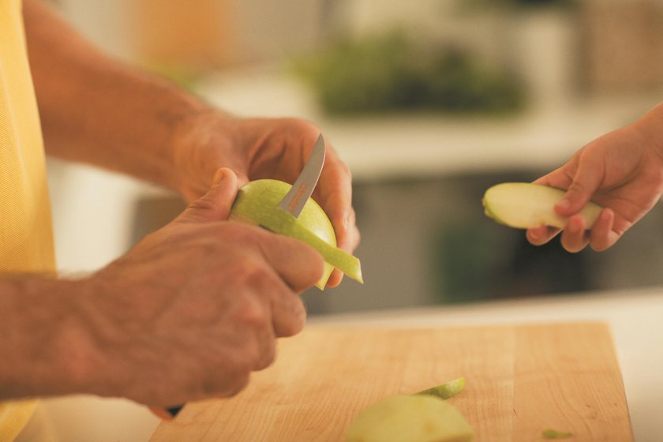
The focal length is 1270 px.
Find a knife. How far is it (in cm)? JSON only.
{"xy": [289, 207], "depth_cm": 70.1}
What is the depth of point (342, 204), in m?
0.77
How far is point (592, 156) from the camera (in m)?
0.75
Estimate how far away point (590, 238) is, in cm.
76.1
